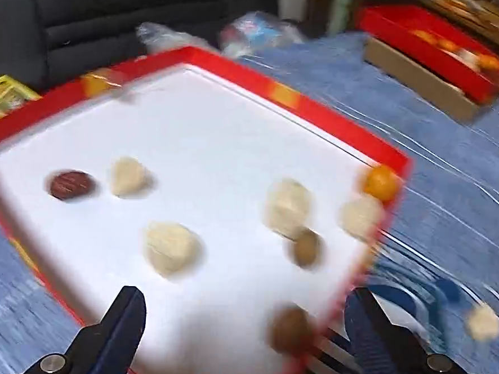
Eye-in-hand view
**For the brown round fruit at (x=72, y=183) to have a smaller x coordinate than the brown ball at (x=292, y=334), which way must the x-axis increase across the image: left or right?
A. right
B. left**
A.

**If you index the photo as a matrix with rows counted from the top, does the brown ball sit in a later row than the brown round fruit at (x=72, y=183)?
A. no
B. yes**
B.

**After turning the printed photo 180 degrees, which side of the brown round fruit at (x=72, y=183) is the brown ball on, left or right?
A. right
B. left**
B.

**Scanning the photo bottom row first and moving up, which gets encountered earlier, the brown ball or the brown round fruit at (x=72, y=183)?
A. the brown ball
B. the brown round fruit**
A.

